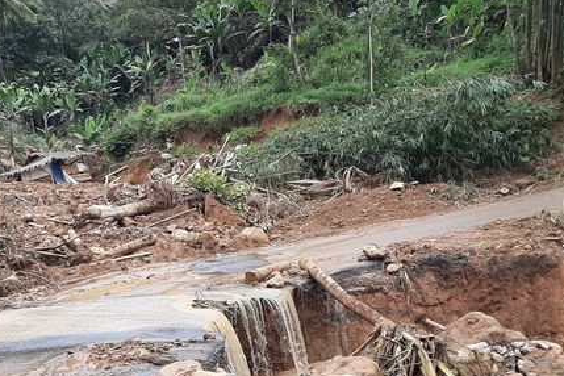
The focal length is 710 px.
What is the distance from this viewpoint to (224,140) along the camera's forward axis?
23833 mm

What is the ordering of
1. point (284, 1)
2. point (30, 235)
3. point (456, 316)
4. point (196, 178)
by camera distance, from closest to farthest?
point (456, 316) < point (30, 235) < point (196, 178) < point (284, 1)

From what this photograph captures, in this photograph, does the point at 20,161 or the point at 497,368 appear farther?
the point at 20,161

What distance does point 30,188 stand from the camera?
1962 cm

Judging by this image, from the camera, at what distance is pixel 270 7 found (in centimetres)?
2438

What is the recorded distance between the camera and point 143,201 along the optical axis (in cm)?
1530

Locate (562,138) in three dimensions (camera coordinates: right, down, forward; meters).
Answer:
(6.72, -1.16, 17.80)

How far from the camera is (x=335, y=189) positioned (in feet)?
54.8

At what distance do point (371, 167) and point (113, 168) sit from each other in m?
12.5

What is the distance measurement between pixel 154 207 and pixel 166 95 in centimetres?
2300

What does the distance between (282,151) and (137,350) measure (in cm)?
1154

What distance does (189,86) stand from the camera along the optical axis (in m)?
31.2

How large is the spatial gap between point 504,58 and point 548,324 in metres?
13.9

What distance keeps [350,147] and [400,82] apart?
562 cm

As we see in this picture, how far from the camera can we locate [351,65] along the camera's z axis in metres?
24.4

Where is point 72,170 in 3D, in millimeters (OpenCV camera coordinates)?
(-8231, -709, 27374)

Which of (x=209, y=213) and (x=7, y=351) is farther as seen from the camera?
(x=209, y=213)

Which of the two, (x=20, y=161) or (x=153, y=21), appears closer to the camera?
(x=20, y=161)

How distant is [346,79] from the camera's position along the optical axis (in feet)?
78.9

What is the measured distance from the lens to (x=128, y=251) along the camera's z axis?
12.7m

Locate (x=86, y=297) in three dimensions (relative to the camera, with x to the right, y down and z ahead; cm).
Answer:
(-278, 155, 977)

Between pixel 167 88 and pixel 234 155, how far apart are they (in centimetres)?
2190

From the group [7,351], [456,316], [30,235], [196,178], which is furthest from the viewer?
[196,178]
